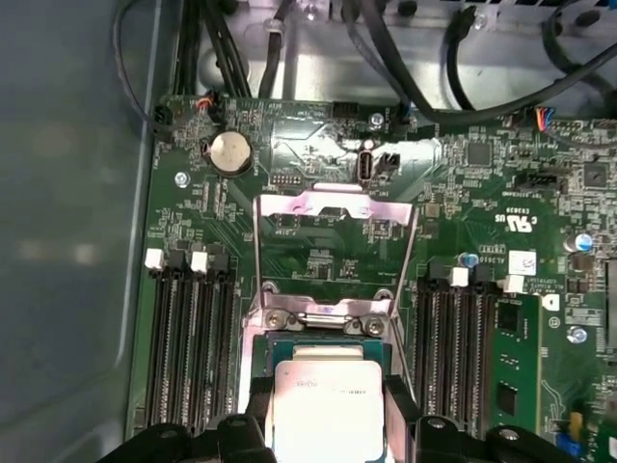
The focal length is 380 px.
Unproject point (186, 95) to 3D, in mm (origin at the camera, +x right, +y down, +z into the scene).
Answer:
(-61, -71, 195)

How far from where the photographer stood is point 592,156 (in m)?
0.189

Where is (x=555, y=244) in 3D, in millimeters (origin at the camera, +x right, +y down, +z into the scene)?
(122, 4, 185)

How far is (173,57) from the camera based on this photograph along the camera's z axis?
0.687ft

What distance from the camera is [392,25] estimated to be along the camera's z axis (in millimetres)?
211

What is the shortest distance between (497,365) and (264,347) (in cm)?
10.5

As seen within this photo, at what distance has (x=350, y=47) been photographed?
21.0 cm

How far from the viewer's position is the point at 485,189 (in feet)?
0.616

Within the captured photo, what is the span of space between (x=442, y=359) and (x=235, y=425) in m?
0.109

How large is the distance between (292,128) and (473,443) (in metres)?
0.151

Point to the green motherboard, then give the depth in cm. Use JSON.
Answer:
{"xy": [318, 261], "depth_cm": 18.5}

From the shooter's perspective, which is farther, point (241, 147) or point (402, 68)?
point (241, 147)

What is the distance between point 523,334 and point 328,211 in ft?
0.326

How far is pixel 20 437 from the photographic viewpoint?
0.383 feet

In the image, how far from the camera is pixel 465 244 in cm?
18.5

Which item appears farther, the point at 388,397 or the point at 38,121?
the point at 388,397

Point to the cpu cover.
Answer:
(290, 204)

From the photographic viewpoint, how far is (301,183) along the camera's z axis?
0.189 meters

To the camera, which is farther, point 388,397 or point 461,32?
point 461,32
